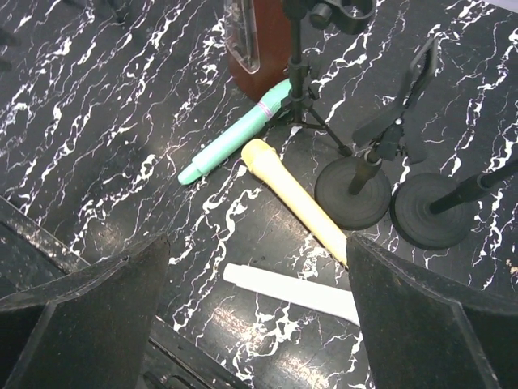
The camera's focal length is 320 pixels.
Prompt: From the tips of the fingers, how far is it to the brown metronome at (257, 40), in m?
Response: 0.356 meters

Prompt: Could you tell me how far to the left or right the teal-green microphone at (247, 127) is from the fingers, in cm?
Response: left 1.8 centimeters

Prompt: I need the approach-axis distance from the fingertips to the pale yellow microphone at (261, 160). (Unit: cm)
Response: 25.4 centimeters

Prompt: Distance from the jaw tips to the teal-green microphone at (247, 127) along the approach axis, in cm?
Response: 31.4 centimeters

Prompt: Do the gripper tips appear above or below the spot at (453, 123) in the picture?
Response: below

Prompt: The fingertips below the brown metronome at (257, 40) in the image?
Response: yes

